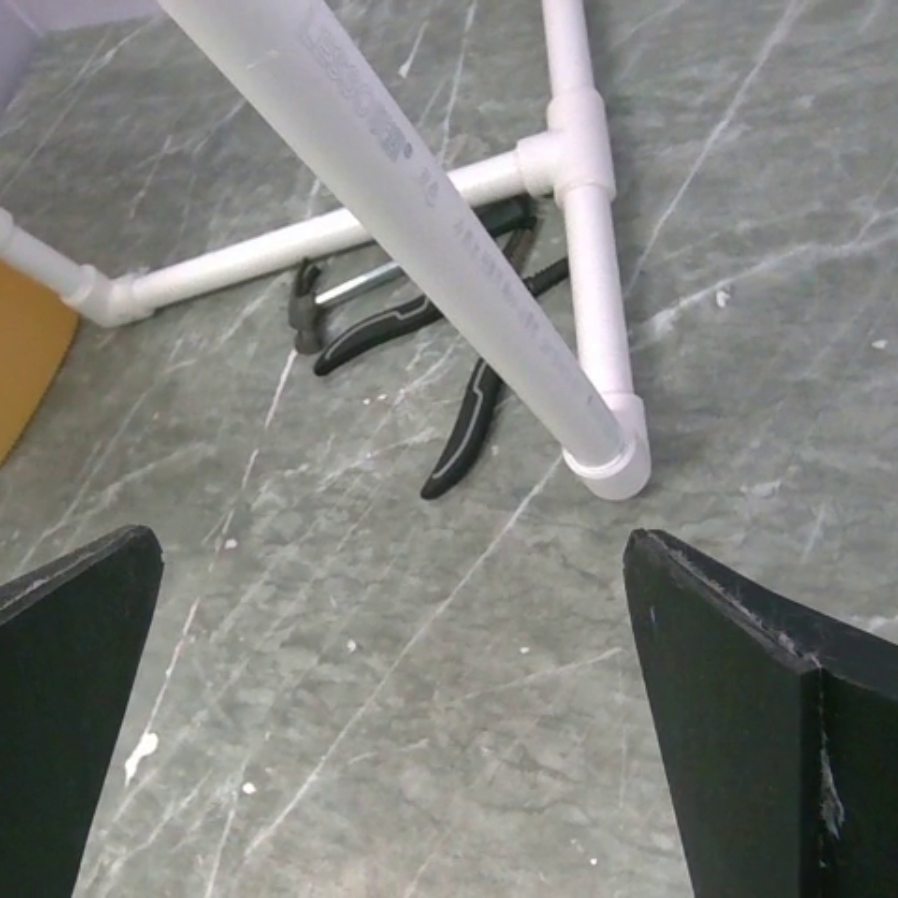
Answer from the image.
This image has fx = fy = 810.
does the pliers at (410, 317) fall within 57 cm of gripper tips Yes
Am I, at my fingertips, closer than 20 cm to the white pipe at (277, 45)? Yes
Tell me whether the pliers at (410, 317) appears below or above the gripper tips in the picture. Above
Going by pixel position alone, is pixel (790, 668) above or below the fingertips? Below
